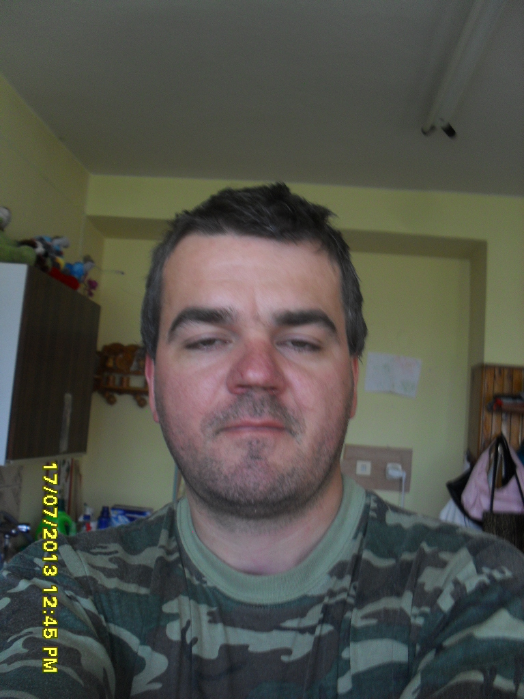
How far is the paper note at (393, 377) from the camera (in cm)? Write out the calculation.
Opposite edges: (366, 370), (419, 378)
Real span ≈ 30.1 cm
Apparent span = √((419 − 366)² + (378 − 370)²) = 54 px
Focal length ≈ 710 px
Distance = focal length × real span ÷ apparent span = 710 × 30.1 ÷ 54 = 395.8 cm
